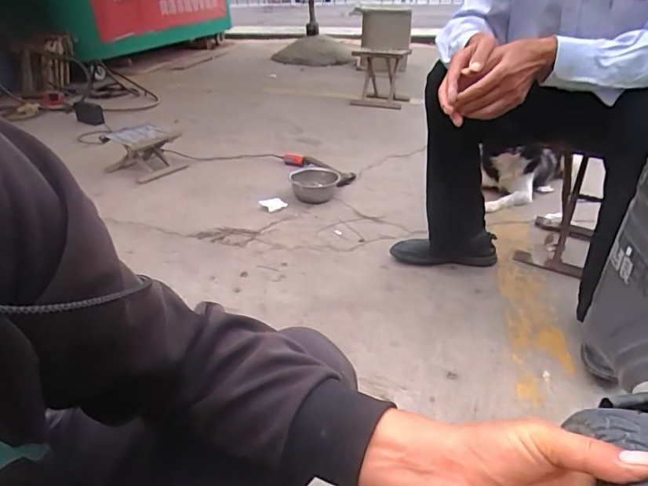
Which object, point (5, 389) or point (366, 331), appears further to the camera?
point (366, 331)

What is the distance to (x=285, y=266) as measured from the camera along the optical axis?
4.227 ft

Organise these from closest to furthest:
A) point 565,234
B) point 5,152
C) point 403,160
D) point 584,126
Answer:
point 5,152
point 584,126
point 565,234
point 403,160

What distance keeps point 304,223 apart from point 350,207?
0.601 feet

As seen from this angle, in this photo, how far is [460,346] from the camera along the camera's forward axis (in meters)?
1.05

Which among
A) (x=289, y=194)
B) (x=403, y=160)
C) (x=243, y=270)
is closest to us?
(x=243, y=270)

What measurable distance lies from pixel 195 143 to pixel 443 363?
4.964ft

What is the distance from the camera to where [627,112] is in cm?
95.6

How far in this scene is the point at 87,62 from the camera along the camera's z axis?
2509mm

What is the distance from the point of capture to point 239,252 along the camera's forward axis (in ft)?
4.35

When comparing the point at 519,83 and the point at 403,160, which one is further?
the point at 403,160

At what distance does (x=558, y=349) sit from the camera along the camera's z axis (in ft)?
3.39

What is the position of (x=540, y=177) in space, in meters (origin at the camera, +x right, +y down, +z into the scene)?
(0.816, -0.246, 1.792)

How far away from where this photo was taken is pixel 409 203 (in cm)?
161.2

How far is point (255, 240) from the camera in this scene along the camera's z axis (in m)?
1.42

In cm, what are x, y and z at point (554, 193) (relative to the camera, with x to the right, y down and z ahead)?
(83.7, -18.1, 173.2)

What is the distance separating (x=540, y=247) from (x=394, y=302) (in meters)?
0.54

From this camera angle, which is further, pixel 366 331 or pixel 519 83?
pixel 366 331

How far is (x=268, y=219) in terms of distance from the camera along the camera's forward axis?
152.1 cm

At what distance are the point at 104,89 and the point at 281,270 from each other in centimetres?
183.6

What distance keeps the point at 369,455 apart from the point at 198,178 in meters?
1.55

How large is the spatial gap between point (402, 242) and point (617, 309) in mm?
931

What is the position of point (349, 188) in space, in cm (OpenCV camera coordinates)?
(9.2, -19.6, 171.3)
